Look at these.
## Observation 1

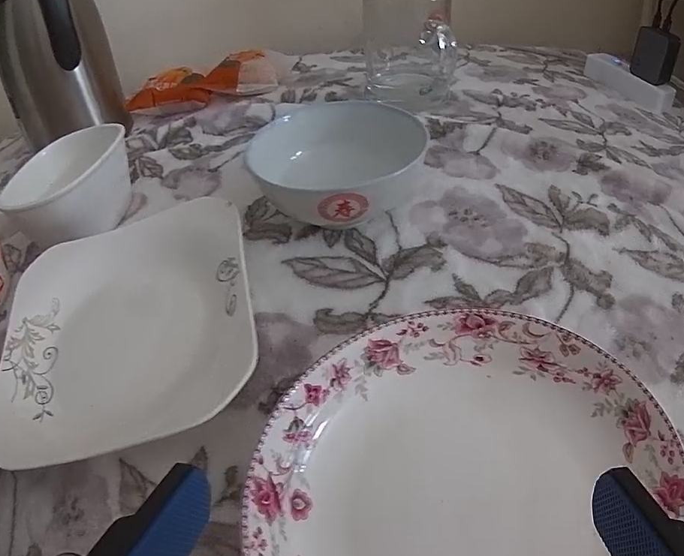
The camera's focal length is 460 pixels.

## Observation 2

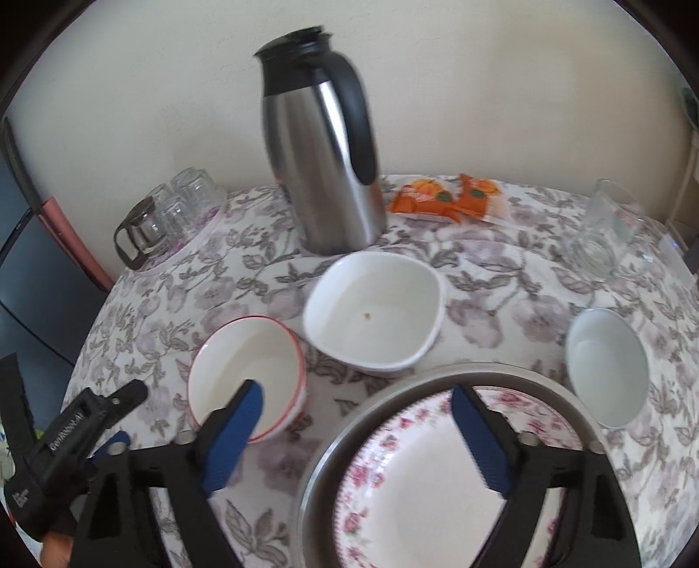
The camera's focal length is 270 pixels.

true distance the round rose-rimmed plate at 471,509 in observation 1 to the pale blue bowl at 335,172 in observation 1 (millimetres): 225
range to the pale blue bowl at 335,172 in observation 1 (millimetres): 306
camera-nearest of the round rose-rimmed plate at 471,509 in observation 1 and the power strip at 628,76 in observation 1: round rose-rimmed plate
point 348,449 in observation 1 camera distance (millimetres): 185
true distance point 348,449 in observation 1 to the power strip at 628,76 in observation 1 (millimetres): 518
